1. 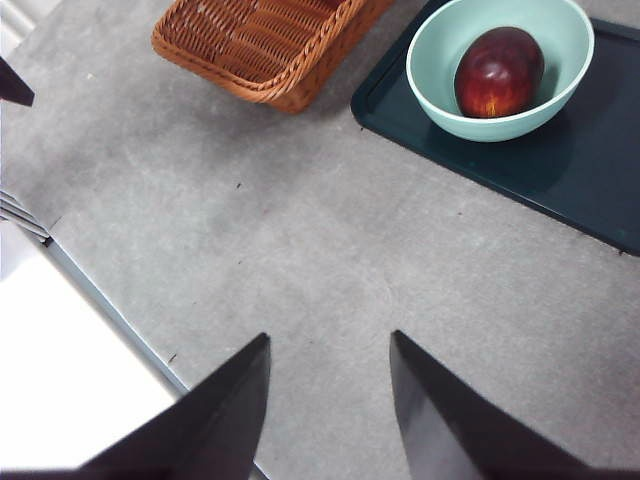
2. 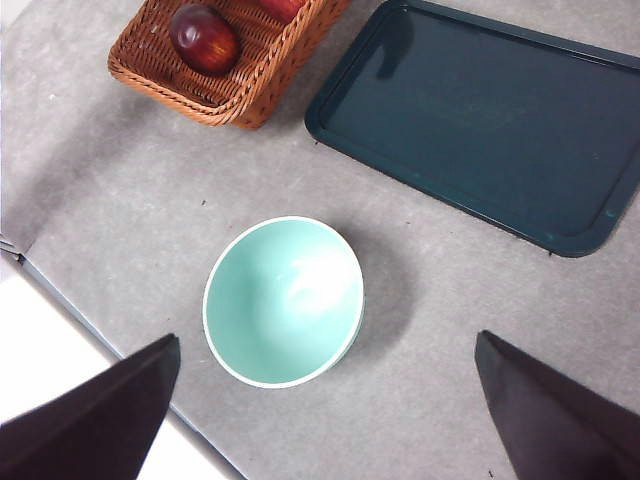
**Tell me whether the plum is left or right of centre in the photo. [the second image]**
left

